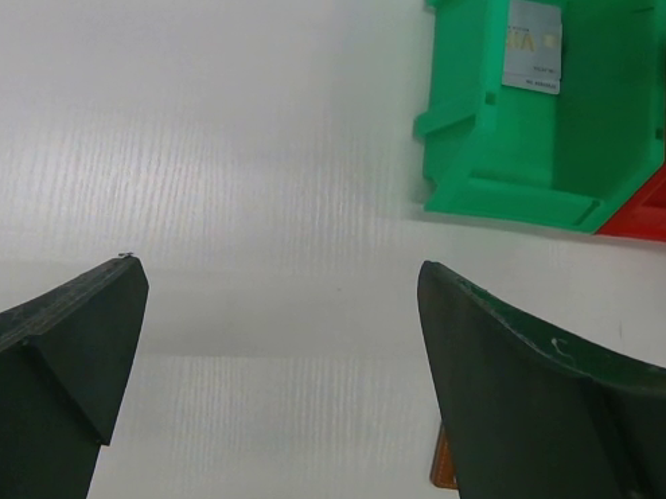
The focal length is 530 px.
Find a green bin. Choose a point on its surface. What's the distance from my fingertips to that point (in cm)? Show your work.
Where the fingertips would meet: at (278, 266), depth ≈ 15.0 cm
Green bin: at (514, 154), depth ≈ 35.7 cm
Forward = object depth − fingertip depth = 35.7 − 15.0 = 20.7 cm
Right of the fingertips ≈ 15.4 cm
Down from the fingertips ≈ -5.4 cm
Straight-line distance = √(forward² + right² + down²) = √(20.7² + 15.4² + (-5.4)²) = 26.4 cm
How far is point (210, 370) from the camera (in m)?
0.30
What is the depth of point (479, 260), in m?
0.35
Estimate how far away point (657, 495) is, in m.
0.05
